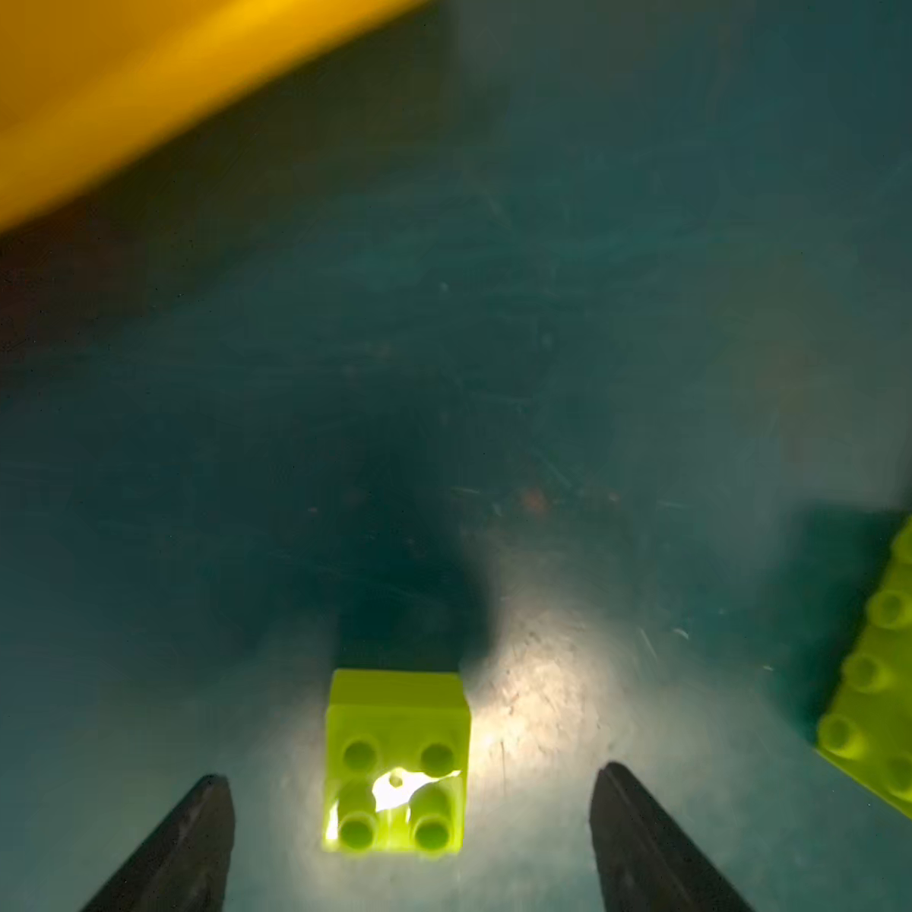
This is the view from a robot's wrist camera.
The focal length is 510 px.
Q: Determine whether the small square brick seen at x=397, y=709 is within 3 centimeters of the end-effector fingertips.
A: Yes.
